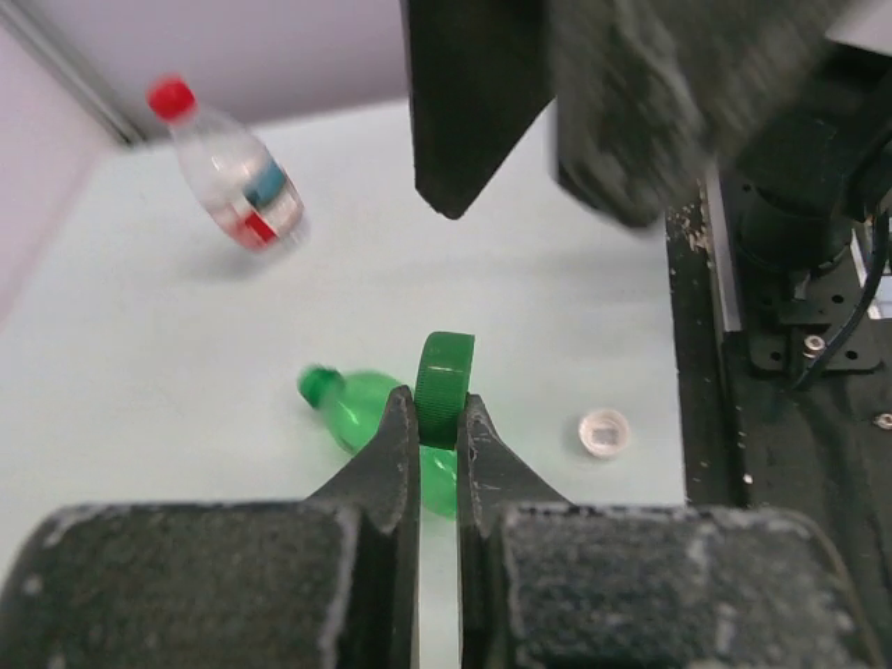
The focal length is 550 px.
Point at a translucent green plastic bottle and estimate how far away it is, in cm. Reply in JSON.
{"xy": [351, 400], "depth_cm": 35.5}
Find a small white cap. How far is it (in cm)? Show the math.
Position in the image: (605, 431)
Endpoints: (579, 434), (629, 434)
Size in pixels = 629 - 579 = 50 px
Actual size ≈ 3.1 cm
Depth = focal length · actual size / size in pixels = 550 · 3.1 / 50 = 34.1 cm
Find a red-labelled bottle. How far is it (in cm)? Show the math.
Position in the image: (245, 191)
Endpoints: (159, 81), (282, 238)
Size in pixels = √((282 - 159)² + (238 - 81)²) = 199 px
Actual size ≈ 15.5 cm
Depth = focal length · actual size / size in pixels = 550 · 15.5 / 199 = 42.8 cm
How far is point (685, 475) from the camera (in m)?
0.331
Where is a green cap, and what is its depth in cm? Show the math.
Position in the image: (448, 356)
Endpoints: (415, 384), (466, 393)
Size in pixels = √((466 - 415)² + (393 - 384)²) = 52 px
Actual size ≈ 1.2 cm
Depth = focal length · actual size / size in pixels = 550 · 1.2 / 52 = 12.7 cm
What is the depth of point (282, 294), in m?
0.497
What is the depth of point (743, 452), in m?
0.323
